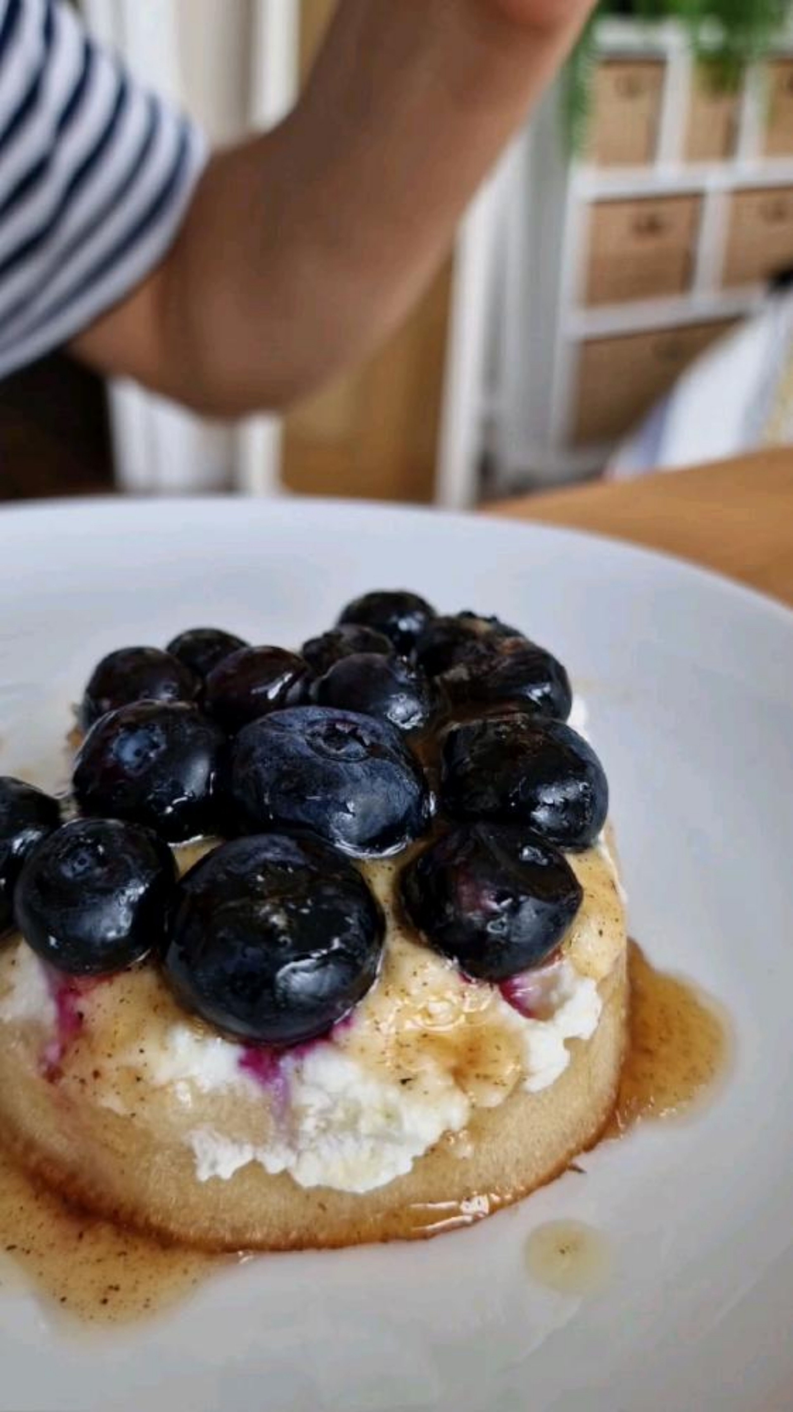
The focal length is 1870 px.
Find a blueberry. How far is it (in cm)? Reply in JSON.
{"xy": [273, 938], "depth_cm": 15.9}
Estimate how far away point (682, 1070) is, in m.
0.184
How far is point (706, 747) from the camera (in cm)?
22.1
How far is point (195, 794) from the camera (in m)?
0.176
